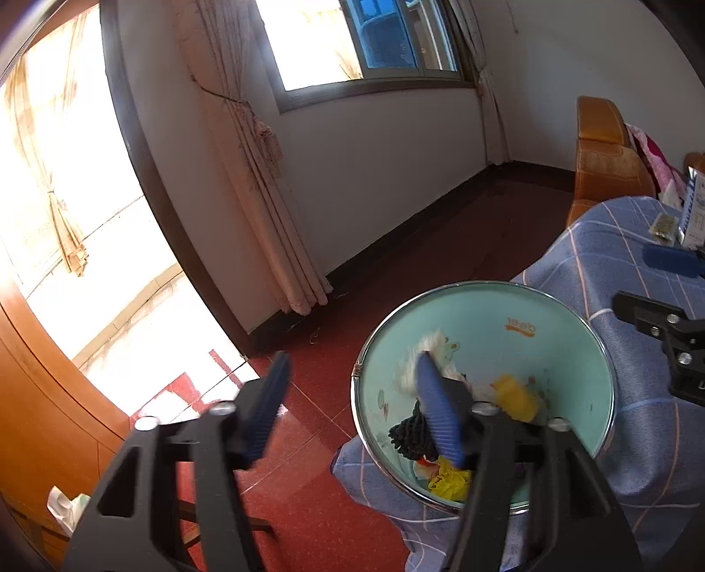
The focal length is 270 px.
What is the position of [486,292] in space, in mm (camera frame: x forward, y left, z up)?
(257, -138, -3)

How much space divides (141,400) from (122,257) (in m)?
1.351

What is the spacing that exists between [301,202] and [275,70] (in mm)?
570

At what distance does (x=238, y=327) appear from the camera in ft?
3.364

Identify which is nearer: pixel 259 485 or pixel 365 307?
pixel 259 485

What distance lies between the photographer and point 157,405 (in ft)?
3.303

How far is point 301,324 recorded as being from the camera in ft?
4.000

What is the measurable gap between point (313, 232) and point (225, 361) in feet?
2.395

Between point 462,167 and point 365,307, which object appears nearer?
point 365,307

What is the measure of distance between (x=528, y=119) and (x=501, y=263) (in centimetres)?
166.9

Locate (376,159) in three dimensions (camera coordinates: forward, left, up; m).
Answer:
(1.251, -0.118, 0.655)

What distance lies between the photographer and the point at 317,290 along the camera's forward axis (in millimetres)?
1050

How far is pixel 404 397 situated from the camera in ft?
0.947

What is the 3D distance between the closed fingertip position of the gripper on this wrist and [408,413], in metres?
0.194

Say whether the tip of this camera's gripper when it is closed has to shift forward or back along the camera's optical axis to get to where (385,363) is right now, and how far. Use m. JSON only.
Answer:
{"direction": "forward", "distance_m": 0.119}

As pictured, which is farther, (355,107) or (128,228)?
(128,228)

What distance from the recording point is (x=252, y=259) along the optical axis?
95.4cm

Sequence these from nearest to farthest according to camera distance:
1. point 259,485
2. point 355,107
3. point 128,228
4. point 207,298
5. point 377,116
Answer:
point 259,485 → point 207,298 → point 355,107 → point 377,116 → point 128,228

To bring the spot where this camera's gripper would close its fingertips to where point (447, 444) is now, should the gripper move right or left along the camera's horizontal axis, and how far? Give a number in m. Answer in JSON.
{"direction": "right", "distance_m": 0.029}

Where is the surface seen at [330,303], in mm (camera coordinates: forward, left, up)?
(1289, 108, -66)

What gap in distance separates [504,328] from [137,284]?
263.3 centimetres

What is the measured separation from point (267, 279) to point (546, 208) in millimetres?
1884

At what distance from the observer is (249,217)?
84.5 cm

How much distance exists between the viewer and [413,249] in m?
1.501

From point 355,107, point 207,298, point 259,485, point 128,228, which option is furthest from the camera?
point 128,228

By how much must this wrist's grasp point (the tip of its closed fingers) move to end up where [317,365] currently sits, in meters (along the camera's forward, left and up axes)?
(0.875, 0.137, -0.258)

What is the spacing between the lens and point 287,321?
1.160m
